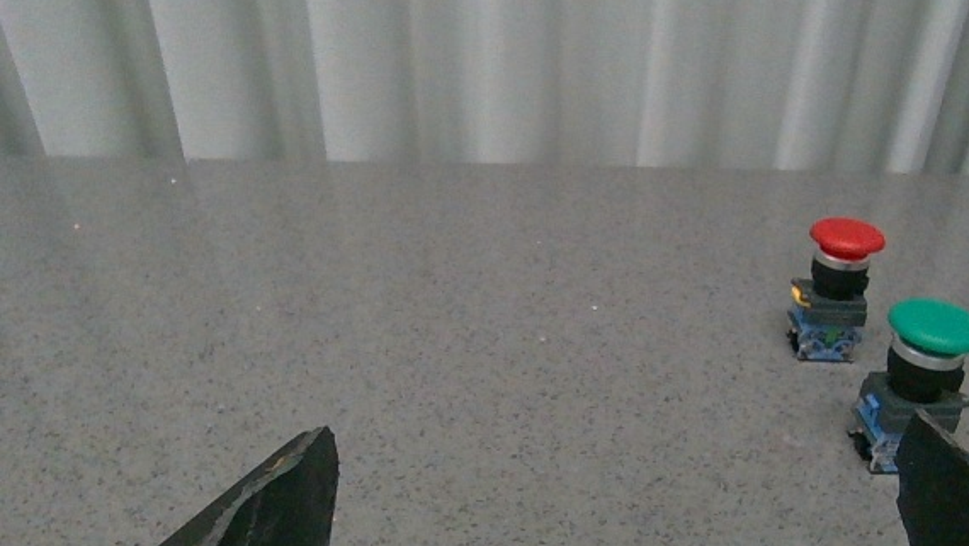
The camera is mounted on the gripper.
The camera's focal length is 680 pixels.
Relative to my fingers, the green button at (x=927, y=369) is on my right.
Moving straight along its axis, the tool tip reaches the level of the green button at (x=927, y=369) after 0.155 meters.
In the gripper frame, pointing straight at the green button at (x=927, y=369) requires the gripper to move down.
